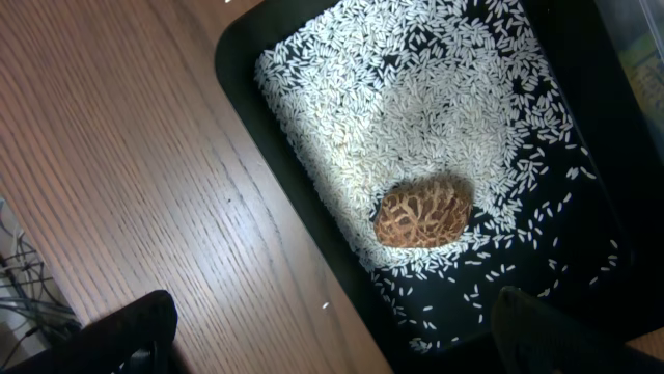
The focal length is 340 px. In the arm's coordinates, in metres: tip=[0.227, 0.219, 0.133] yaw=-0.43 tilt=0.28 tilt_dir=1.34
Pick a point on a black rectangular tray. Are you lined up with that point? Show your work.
Black rectangular tray: pixel (620, 310)
Spot straight below the gripper: (344, 201)
Offset right in the image: about 0.185 m
Offset up in the image: about -0.068 m
Image right, in the arm's axes = (cos(yaw), sin(yaw)) = (cos(-0.43), sin(-0.43)) = (0.909, -0.417)
Image up, in the arm's axes = (-sin(yaw), cos(yaw)) = (0.417, 0.909)
Move = offset right * image right + offset up * image up = 0.185 * (0.909, -0.417) + (-0.068) * (0.417, 0.909) = (0.140, -0.139) m
Goal = tip + move = (0.227, 0.219) + (0.140, -0.139) = (0.367, 0.080) m
Length of the move = sqrt(0.140^2 + (-0.139)^2) = 0.197 m
Lined up (within 0.02 m)? 0.197 >= 0.02, so no
